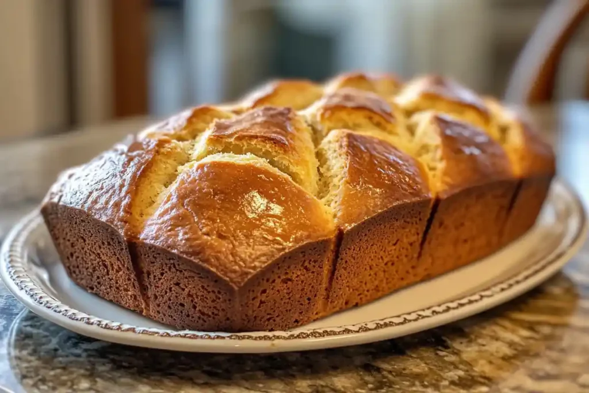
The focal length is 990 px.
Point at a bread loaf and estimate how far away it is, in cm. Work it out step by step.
Pixel: (299, 199)
Opposite edges: (55, 245), (554, 157)
Apparent span = √((554 - 55)² + (245 - 157)²) = 507 px
Real span ≈ 22.0 cm
Depth = focal length · real span / apparent span = 990 · 22.0 / 507 = 43.0 cm
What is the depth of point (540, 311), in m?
0.451
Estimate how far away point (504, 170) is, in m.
0.501
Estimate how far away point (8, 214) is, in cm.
56.3
